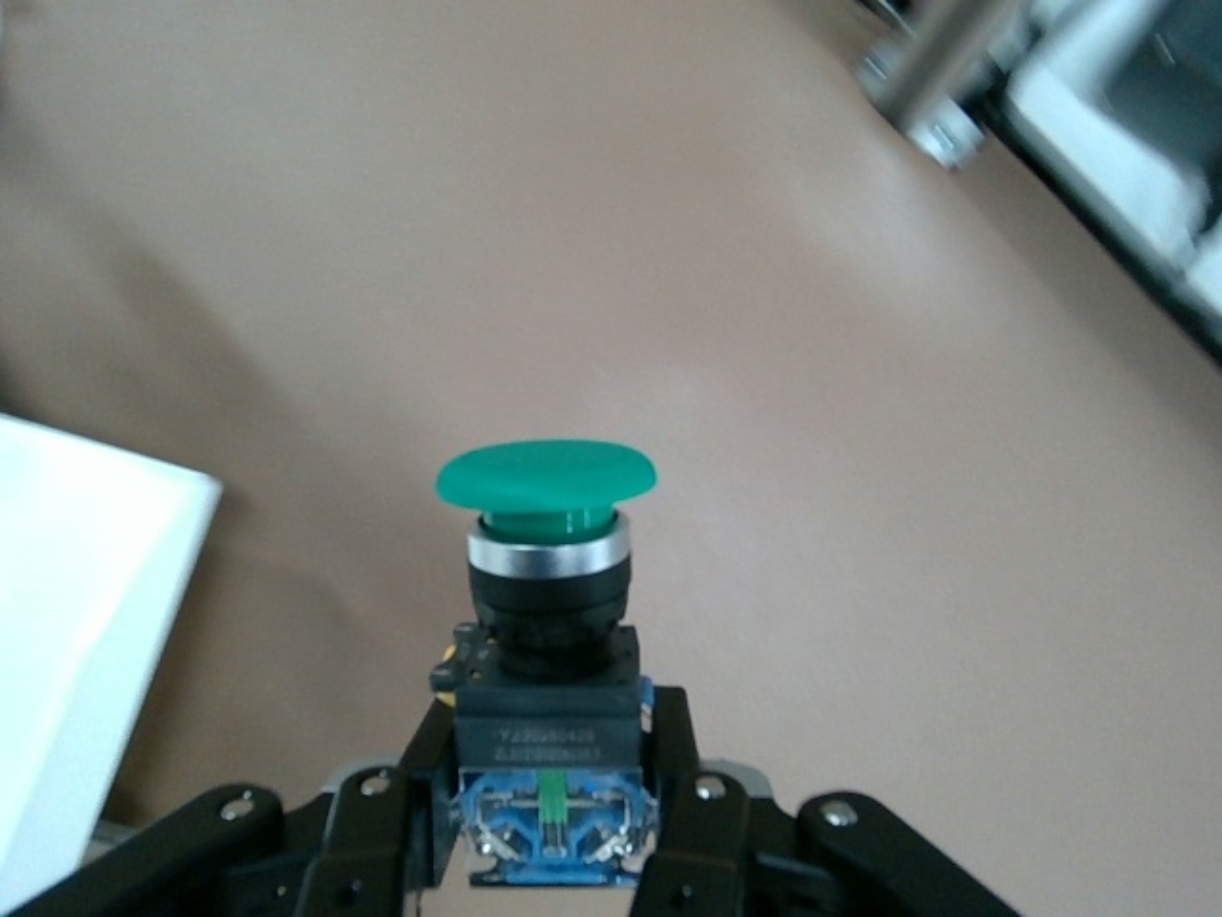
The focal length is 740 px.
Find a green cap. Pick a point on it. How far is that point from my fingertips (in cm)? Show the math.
Where the fingertips would meet: at (567, 730), depth ~ 16.4 cm
Green cap: at (541, 491), depth ~ 12.4 cm
Ahead = object depth - fingertip depth = 12.4 - 16.4 = -4.0 cm
Right of the fingertips ~ -0.2 cm
Down from the fingertips ~ -5.5 cm
Total distance = sqrt(ahead**2 + right**2 + down**2) = sqrt((-4.0)**2 + (-0.2)**2 + (-5.5)**2) = 6.8 cm
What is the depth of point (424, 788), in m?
0.122
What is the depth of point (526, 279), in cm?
42.4
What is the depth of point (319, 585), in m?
0.401
